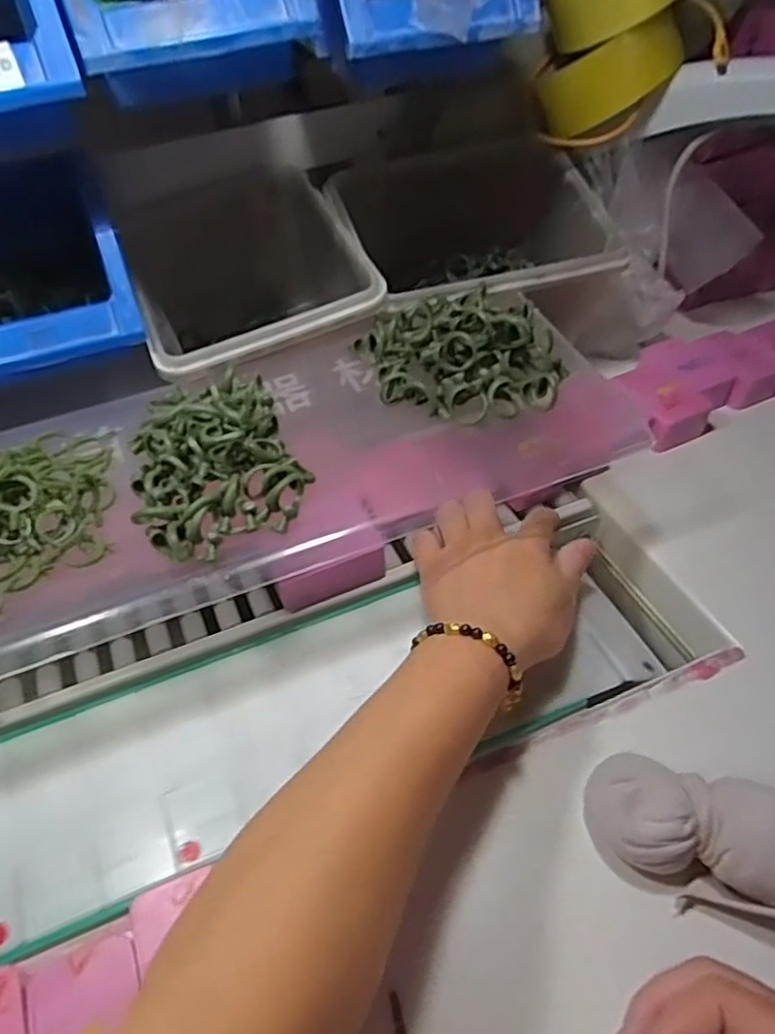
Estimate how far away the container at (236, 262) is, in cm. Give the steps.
Edge pixels: (138, 301), (353, 227)
Physical size ≈ 17.8 cm
Size in the image = sqrt((353 - 138)^2 + (301 - 227)^2) = 227 px
Focal length ≈ 680 px
Depth = focal length * physical size / size in the image = 680 * 17.8 / 227 = 53.3 cm
